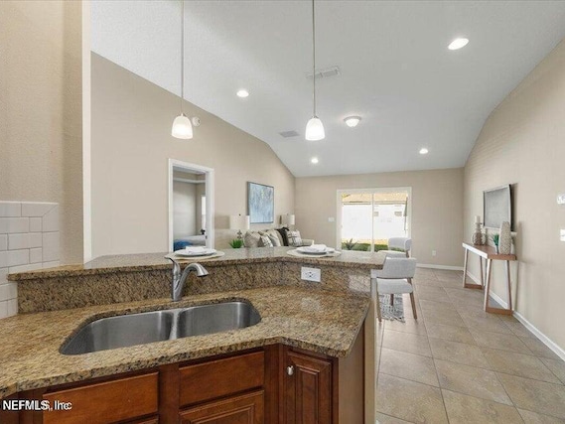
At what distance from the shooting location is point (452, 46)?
8.39ft

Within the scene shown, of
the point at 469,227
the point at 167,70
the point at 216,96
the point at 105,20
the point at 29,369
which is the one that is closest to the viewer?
the point at 29,369

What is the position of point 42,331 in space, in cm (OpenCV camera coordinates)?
(-94, 46, 94)

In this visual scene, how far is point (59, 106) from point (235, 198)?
12.5 ft

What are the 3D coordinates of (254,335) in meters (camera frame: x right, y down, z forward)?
(-0.11, 0.47, 0.93)

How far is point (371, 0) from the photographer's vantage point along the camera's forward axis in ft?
6.59

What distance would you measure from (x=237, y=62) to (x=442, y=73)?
252cm

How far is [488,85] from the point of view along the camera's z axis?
3.30 m

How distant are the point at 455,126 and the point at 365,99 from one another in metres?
2.02

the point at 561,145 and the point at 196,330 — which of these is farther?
the point at 561,145

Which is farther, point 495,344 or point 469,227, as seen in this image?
point 469,227

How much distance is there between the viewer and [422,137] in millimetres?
4875

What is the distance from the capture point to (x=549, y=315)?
2.45m

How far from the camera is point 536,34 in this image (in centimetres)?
237

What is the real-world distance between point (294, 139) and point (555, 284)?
466 centimetres

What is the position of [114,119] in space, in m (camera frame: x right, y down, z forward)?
(-2.00, -1.10, 2.89)

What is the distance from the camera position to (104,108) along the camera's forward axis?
9.11ft

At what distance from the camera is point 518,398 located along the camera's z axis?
5.85 ft

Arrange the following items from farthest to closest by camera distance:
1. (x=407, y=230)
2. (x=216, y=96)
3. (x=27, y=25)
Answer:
1. (x=407, y=230)
2. (x=216, y=96)
3. (x=27, y=25)

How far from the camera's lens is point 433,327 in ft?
9.42

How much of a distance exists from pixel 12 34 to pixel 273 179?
17.8 ft

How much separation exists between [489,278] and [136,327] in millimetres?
4049

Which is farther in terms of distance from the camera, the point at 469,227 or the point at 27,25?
the point at 469,227
